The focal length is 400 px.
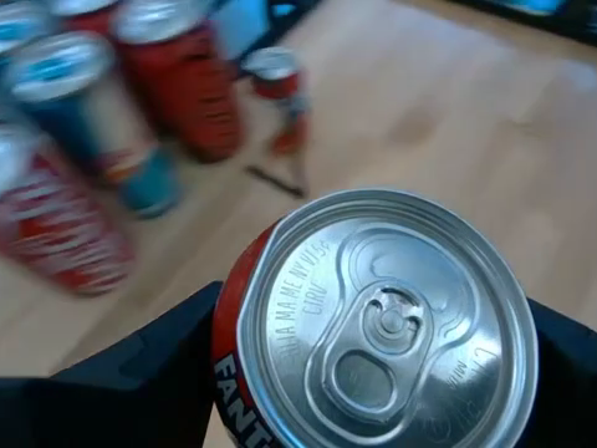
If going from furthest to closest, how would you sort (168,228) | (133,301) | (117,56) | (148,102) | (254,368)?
1. (133,301)
2. (168,228)
3. (148,102)
4. (117,56)
5. (254,368)

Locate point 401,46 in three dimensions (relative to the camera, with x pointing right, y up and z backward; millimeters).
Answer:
(157, 271, -614)

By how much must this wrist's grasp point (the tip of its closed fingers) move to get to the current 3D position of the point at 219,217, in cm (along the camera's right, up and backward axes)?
(-10.8, 2.9, -38.7)

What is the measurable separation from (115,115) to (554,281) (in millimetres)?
436

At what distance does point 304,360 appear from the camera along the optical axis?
0.225 feet

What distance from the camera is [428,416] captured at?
6.5 cm

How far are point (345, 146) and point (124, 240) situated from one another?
32.1 centimetres

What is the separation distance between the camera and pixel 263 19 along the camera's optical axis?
664mm

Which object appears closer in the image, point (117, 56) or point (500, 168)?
point (117, 56)

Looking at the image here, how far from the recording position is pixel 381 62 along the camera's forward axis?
0.600m

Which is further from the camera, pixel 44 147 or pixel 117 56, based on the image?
pixel 117 56

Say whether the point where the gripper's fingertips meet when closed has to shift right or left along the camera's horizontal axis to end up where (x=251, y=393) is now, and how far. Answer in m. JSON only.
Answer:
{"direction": "left", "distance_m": 0.018}

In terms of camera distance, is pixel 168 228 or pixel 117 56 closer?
pixel 117 56

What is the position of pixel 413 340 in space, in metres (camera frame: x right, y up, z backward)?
(0.020, -0.020, -0.069)

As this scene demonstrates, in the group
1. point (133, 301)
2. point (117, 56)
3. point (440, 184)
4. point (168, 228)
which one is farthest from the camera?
point (440, 184)

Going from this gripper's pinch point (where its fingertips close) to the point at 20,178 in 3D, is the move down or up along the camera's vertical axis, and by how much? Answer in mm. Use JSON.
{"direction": "up", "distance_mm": 43}

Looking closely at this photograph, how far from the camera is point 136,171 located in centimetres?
27.5

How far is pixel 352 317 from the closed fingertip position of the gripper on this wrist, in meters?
0.040

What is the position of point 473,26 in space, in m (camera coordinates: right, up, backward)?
(0.271, 0.305, -0.620)

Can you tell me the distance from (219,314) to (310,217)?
2.6cm

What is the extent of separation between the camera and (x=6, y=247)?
0.716 ft

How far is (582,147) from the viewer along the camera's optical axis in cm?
49.5

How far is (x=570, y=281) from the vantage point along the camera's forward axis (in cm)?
41.6

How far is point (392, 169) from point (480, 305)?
44.8 cm

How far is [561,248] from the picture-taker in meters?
0.435

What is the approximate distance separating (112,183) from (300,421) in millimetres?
252

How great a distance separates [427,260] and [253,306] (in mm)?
34
